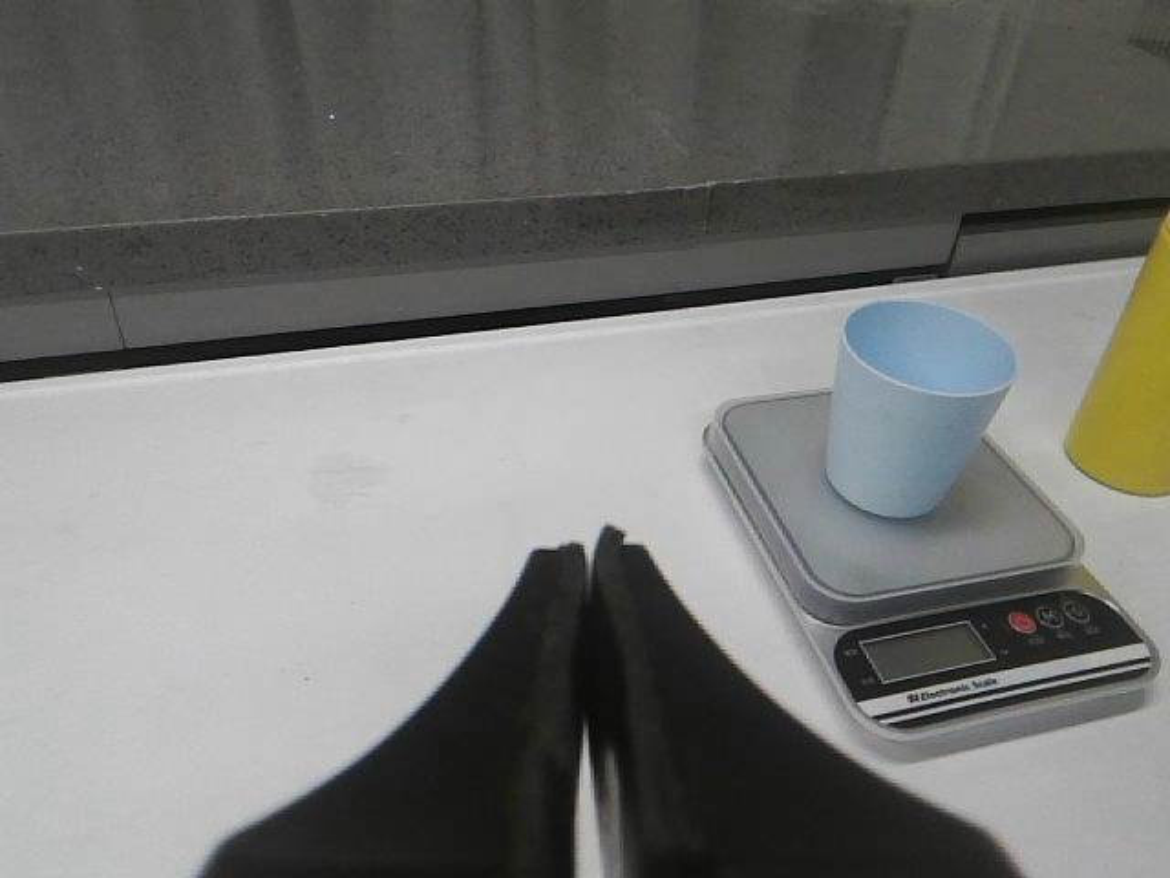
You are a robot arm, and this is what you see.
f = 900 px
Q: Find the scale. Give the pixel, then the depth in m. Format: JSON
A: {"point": [931, 542], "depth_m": 0.414}
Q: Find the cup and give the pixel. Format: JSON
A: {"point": [914, 408]}
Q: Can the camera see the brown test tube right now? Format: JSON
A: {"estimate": false}
